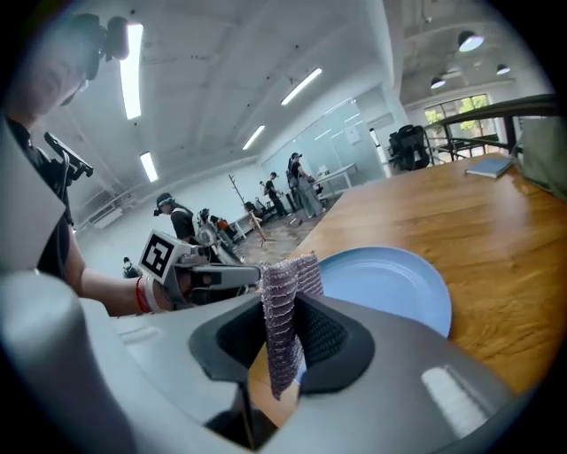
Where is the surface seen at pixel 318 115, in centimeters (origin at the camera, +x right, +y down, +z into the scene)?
(90.8, -300.5, 294.8)

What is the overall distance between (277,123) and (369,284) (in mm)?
4706

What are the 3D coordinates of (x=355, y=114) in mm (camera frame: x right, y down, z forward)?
(1755, -2778, 2506)

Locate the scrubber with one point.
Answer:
(285, 293)

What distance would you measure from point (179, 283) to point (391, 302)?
30.3 cm

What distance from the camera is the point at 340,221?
0.47 m

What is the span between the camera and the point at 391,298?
0.492 feet

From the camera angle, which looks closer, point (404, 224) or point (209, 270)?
point (209, 270)

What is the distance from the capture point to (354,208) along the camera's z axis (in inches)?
19.88

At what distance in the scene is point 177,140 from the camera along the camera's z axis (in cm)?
257.9

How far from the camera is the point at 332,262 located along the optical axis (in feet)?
0.90

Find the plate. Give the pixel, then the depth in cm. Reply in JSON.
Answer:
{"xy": [390, 284], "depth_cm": 16.9}

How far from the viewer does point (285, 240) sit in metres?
2.63

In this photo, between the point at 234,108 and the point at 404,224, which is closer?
the point at 404,224

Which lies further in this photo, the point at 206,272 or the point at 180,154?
the point at 180,154

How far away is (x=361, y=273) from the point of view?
0.22 m

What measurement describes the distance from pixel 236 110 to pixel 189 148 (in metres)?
1.79

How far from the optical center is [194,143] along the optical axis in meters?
3.11

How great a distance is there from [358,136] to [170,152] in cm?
509.2
